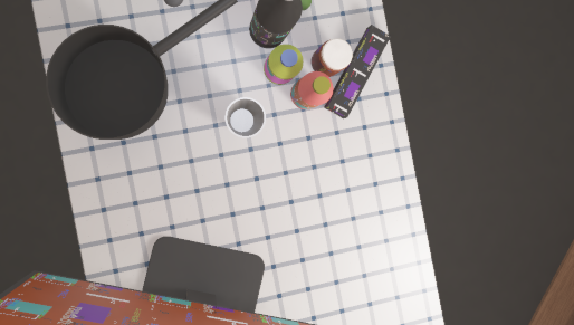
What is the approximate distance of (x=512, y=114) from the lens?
86.88 inches

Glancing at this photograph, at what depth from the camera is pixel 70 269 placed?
199.1 centimetres

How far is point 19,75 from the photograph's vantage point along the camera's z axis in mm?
1957

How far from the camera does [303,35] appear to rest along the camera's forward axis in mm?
1183

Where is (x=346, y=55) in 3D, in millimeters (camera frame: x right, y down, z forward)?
(111, -199, 1085)

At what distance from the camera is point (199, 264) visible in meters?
1.151

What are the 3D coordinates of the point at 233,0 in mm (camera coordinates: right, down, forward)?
(-92, -282, 1021)

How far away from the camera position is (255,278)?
45.95 inches

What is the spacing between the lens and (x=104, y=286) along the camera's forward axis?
39.02 inches

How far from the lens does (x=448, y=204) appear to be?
217.6 centimetres

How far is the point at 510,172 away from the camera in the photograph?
220.9 centimetres

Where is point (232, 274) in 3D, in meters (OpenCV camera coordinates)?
(-0.105, 0.217, 1.161)
